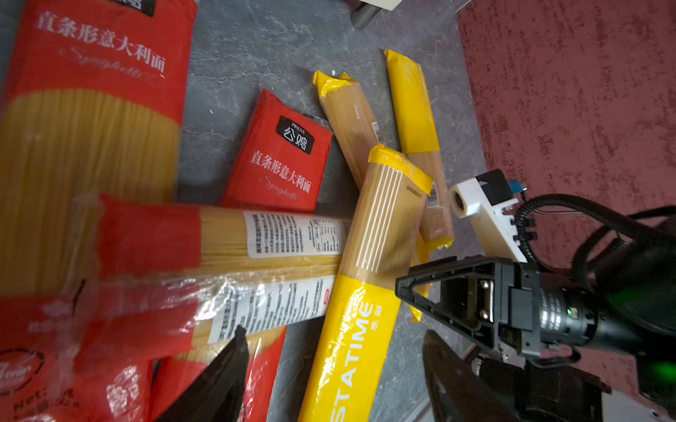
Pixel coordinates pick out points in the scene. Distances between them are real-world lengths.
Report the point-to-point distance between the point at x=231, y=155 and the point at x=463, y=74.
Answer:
60.7 centimeters.
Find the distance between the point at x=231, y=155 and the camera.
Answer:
21.8 centimeters.
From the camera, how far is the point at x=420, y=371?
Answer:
33.4 centimeters.
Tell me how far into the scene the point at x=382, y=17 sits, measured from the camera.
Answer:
40.5 centimeters.
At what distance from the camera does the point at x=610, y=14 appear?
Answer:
45.2 centimeters.
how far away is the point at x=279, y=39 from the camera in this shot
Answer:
26.9 centimeters.
